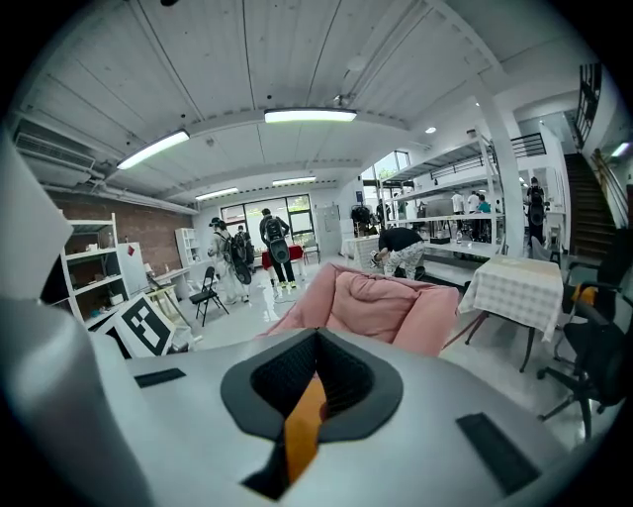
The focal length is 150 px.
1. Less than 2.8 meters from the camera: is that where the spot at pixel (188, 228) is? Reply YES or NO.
NO
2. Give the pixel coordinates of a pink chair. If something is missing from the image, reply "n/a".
(386, 306)
